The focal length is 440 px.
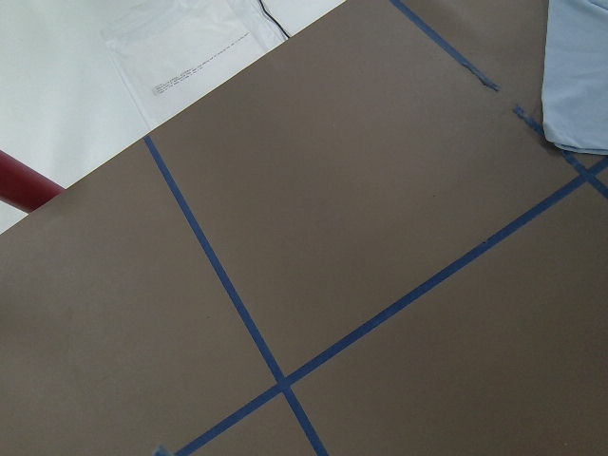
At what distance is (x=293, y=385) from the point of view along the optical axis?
47.7 cm

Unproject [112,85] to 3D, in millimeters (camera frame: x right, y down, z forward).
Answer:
(-362, -273, 832)

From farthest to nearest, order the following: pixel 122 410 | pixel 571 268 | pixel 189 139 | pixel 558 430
pixel 189 139 → pixel 122 410 → pixel 571 268 → pixel 558 430

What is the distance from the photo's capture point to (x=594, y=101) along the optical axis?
1.668 ft

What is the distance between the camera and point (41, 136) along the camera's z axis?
32.77 inches

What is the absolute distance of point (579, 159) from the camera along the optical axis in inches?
19.33

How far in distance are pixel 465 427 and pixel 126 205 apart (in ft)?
1.61

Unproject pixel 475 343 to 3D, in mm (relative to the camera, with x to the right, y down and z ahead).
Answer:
(175, 115, 452)

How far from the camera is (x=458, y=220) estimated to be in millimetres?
498

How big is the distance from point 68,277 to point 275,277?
28.6cm

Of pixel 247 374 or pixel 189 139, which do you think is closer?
pixel 247 374

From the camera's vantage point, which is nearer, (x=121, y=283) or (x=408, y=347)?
(x=408, y=347)

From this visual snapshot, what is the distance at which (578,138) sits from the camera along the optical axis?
0.50 metres

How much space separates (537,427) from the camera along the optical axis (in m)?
0.41

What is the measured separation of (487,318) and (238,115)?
0.41 m

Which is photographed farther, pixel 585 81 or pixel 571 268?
pixel 585 81

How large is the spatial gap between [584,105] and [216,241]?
18.32 inches

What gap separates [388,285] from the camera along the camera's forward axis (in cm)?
49.1

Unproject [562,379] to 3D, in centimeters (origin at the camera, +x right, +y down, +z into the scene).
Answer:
(24.9, 14.3, 42.4)

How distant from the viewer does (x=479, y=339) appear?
452 millimetres

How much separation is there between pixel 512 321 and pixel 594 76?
0.31 metres

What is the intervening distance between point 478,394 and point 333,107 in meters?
0.38

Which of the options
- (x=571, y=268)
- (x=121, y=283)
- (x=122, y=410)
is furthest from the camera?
(x=121, y=283)
